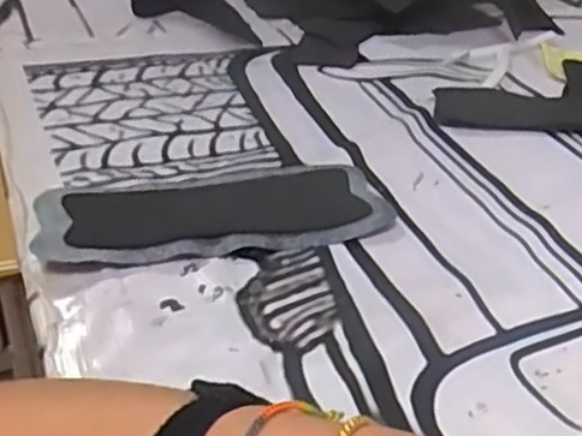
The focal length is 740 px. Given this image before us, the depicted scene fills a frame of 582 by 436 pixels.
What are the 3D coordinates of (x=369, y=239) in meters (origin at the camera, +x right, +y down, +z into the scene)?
(0.056, 0.015, 0.532)

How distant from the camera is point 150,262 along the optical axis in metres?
0.503

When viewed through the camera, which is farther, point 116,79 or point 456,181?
point 116,79

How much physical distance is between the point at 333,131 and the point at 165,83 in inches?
7.89

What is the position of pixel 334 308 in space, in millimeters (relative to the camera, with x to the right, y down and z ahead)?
(28, 56, 469)

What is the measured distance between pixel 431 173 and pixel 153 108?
10.93 inches

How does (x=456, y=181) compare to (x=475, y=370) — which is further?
(x=456, y=181)

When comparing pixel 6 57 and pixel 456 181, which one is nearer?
pixel 456 181

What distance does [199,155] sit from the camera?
653mm

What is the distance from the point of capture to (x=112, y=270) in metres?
0.495

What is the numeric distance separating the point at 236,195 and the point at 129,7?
56.9cm

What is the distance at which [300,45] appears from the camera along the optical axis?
91.4 centimetres

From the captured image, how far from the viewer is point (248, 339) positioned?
443 millimetres

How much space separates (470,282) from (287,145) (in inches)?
9.32

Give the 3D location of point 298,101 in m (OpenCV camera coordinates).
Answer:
(0.009, -0.117, 0.752)

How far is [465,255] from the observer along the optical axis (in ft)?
1.725

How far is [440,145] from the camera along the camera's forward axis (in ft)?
2.185

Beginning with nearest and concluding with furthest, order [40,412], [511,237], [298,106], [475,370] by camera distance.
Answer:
1. [40,412]
2. [475,370]
3. [511,237]
4. [298,106]

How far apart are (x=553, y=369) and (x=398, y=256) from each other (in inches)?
5.45

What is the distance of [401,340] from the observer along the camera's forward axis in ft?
1.429

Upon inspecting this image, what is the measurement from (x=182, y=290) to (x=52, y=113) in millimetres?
303

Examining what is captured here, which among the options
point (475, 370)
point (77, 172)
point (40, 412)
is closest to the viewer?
point (40, 412)

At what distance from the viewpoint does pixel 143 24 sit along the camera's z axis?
0.988 m
